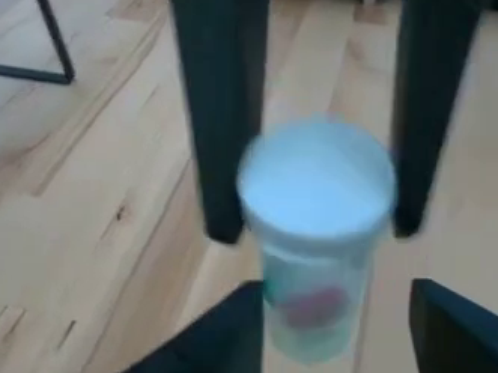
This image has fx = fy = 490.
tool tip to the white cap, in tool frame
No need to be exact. left: 6 millimetres, up: 34 millimetres, back: 19 millimetres
